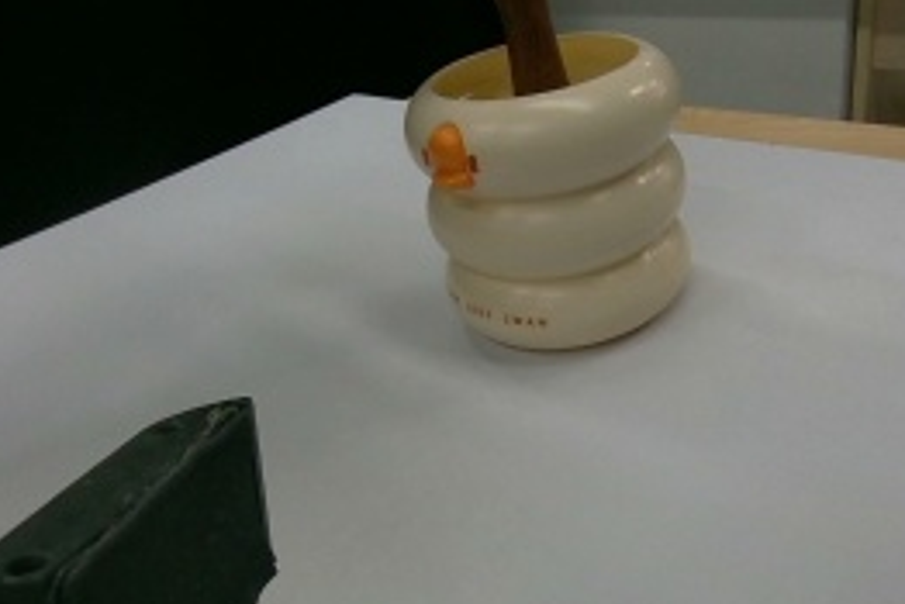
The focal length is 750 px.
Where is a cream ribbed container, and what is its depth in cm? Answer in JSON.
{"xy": [554, 163], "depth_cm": 24.8}
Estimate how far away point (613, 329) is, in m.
0.29
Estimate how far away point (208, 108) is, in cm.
89.3
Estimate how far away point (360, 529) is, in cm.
23.9
